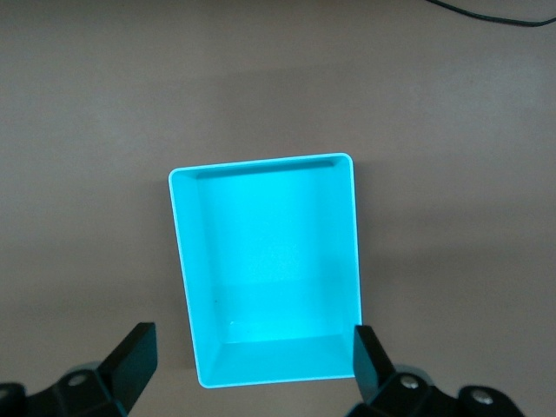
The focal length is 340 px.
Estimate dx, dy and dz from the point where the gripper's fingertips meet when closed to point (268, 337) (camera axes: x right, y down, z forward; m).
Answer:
(-0.008, 0.152, 0.392)

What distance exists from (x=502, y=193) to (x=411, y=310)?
0.23m

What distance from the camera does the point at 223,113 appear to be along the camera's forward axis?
504 mm

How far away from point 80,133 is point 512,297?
2.396ft

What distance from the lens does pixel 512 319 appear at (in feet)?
1.78

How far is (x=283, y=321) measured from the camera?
1.809ft

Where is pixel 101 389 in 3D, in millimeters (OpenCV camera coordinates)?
(-56, 56, 104)

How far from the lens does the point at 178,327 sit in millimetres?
555

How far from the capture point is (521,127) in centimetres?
49.9

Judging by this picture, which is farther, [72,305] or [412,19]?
[72,305]

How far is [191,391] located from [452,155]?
0.57 m

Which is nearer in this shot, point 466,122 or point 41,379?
point 466,122

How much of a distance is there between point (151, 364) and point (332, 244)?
0.41 metres

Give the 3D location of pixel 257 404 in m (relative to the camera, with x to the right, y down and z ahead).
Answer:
(-0.039, 0.333, 0.571)

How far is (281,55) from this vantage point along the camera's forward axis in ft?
1.61

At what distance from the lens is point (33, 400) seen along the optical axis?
0.341ft

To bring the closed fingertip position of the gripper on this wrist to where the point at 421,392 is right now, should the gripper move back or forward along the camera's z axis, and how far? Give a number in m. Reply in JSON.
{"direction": "back", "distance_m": 0.064}

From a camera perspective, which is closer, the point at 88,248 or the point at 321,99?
the point at 321,99

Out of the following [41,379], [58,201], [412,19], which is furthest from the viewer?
[41,379]

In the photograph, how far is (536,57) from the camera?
1.592ft

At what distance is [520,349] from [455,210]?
0.26 meters

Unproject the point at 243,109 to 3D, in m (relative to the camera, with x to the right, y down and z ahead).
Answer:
(-0.055, -0.150, 0.503)

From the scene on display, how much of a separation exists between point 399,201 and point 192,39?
39.4cm

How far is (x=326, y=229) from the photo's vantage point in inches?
20.65

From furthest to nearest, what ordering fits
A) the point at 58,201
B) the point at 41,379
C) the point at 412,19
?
the point at 41,379, the point at 58,201, the point at 412,19

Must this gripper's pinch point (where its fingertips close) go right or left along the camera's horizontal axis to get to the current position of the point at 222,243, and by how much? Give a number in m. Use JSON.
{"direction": "left", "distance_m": 0.080}

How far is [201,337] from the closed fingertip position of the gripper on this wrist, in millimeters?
348
